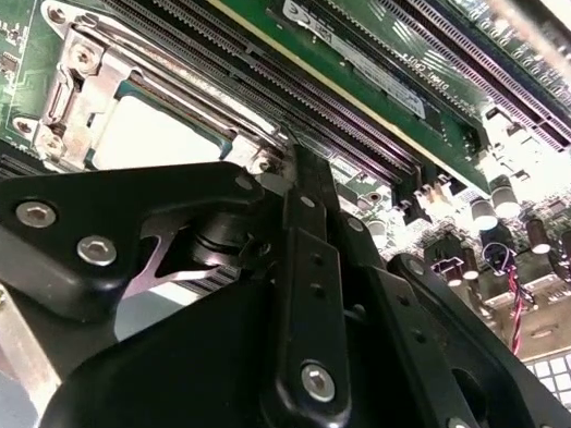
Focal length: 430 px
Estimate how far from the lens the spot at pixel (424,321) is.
It's 87 millimeters away.
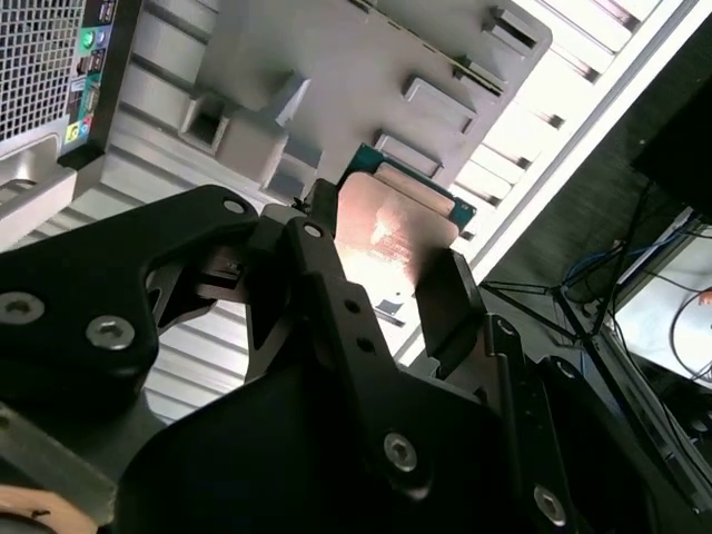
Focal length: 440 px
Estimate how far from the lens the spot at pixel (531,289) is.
It's 1328 millimeters away.
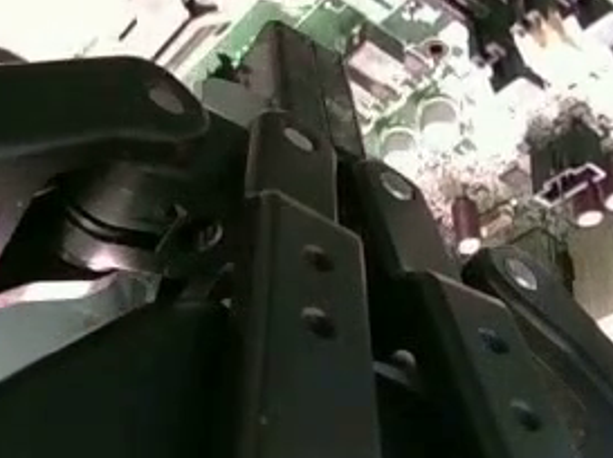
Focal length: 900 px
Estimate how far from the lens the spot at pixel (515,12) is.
It's 165 millimeters away.
